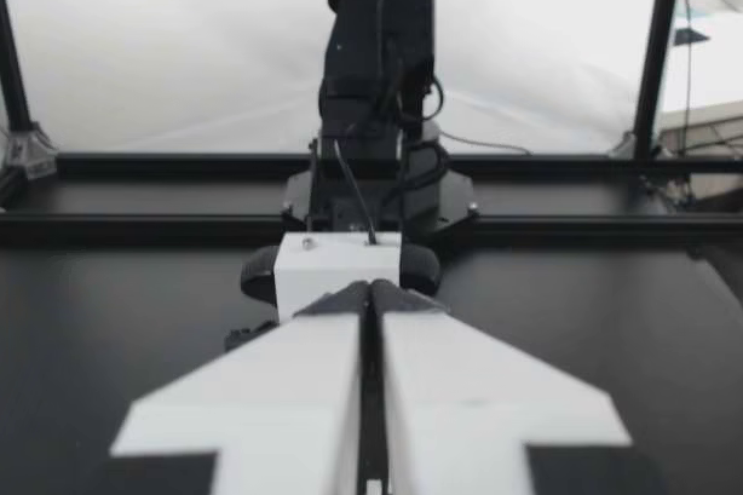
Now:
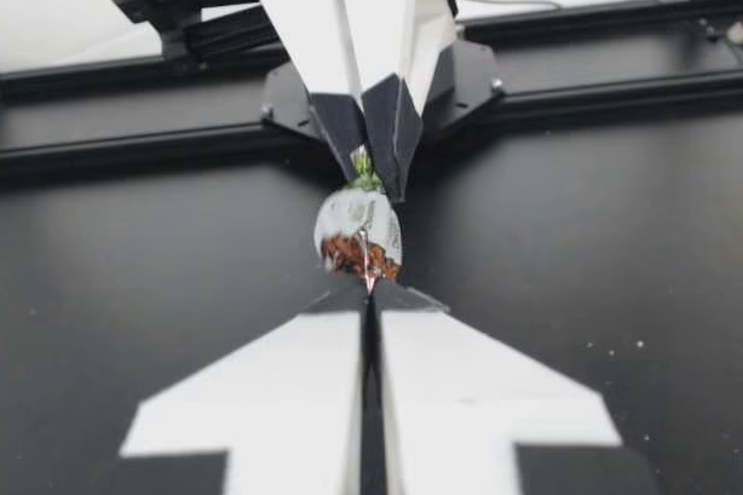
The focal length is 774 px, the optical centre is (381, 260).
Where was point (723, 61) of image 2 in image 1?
[657, 210]
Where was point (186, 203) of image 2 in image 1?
[216, 273]
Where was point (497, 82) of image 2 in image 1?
[473, 205]
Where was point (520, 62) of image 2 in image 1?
[494, 193]
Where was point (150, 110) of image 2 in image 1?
[186, 197]
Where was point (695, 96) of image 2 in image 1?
[628, 233]
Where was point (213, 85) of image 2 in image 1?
[240, 183]
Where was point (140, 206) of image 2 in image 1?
[177, 271]
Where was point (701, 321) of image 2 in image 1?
[611, 395]
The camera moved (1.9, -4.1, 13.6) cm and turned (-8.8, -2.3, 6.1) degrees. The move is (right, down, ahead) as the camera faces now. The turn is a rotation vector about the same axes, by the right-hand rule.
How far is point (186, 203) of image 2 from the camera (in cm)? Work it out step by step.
Same point in image 1: (216, 273)
Lens distortion: small
With the camera's turn undone = (216, 273) rotated by (8.8, 2.3, -6.1) degrees = (243, 170)
Shift in x = 243 - 186 = 57 px
Pixels from centre = 243 - 381 = -138 px
Depth = (focal length * move right - pixels from centre * move ahead) / shift = (774 * 1.9 - (-138) * 13.6) / 57 = (1470.6 - (-1876.8)) / 57 = 3347.4 / 57 = 58.7 cm
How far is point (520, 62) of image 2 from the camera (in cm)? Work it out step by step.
Same point in image 1: (494, 193)
Lens distortion: small
With the camera's turn undone = (494, 193) rotated by (8.8, 2.3, -6.1) degrees = (515, 56)
Shift in y = 56 - 62 = -6 px, too small to triangulate
Depth: about 71.0 cm
